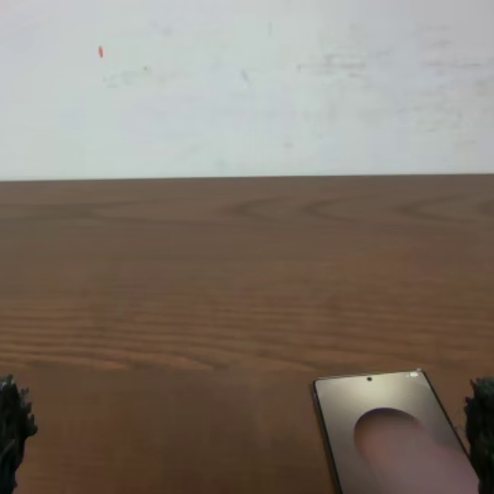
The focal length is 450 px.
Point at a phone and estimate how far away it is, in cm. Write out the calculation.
Location: (394, 446)
Opposite edges: (326, 442), (453, 430)
Size in the image = sqrt((453 - 326)^2 + (442 - 430)^2) = 128 px
Actual size: about 7.9 cm
Depth = focal length * actual size / size in the image = 450 * 7.9 / 128 = 27.8 cm
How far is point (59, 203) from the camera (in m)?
0.568
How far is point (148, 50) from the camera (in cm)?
53.9
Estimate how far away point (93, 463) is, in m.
0.263
